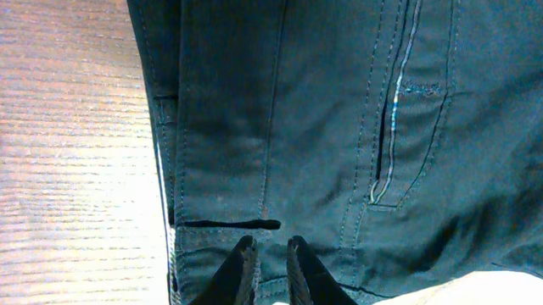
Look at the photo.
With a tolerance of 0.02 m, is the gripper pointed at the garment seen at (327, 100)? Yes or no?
no

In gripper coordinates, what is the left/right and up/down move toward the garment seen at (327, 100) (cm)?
Go 2.9 cm to the right and 3.3 cm up.

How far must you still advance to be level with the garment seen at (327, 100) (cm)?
Still 7.1 cm.

